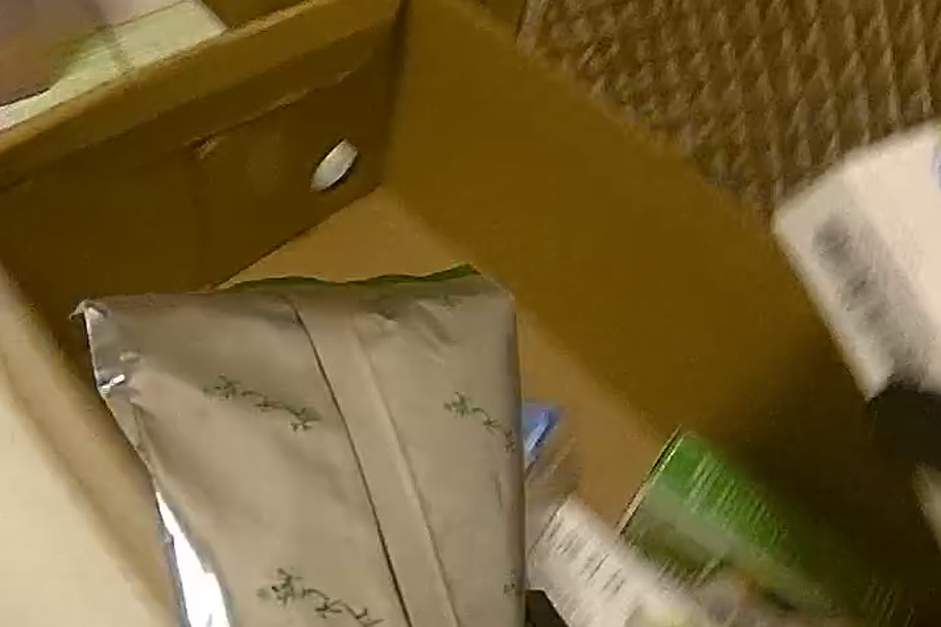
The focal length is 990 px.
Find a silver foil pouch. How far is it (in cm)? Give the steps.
Position in the image: (325, 440)
Edges: (177, 590), (521, 568)
Size in pixels = √((521 - 177)² + (590 - 568)²) = 345 px
True size ≈ 4.2 cm
Distance = focal length × true size / size in pixels = 990 × 4.2 / 345 = 12.1 cm
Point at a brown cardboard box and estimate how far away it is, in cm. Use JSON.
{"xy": [661, 314], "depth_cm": 37.9}
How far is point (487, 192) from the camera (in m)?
0.428
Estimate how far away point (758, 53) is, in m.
0.719
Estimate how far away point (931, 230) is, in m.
0.196
